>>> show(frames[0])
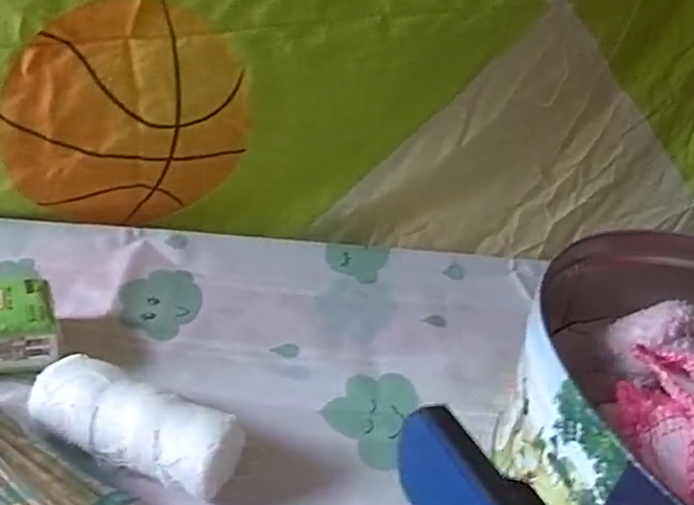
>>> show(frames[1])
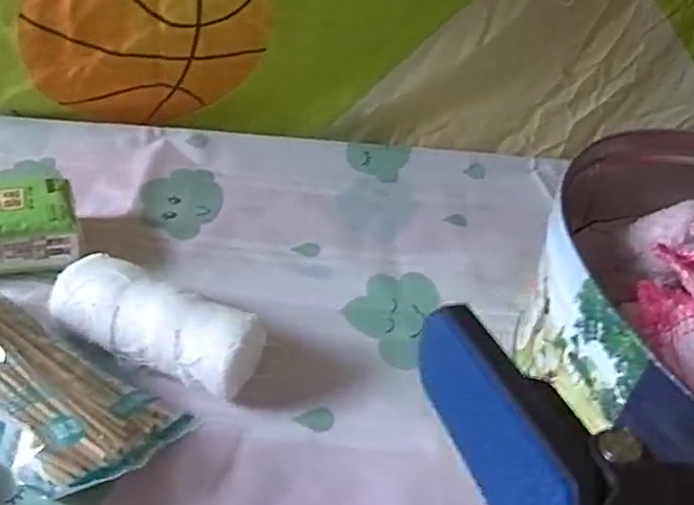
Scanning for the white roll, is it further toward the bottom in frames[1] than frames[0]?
no
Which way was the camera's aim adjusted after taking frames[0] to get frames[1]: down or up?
down
